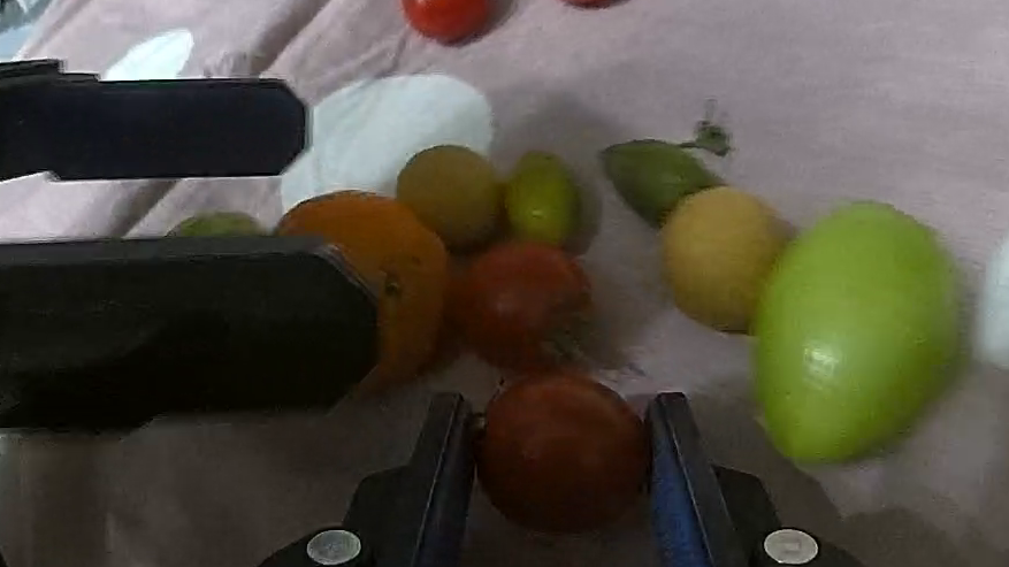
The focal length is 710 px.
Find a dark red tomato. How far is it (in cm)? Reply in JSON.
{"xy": [563, 458], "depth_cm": 10.5}
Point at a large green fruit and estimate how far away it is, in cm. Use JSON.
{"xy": [856, 331], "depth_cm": 10.6}
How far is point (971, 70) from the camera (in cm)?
15.6
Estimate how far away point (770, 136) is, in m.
0.17
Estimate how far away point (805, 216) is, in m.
0.15
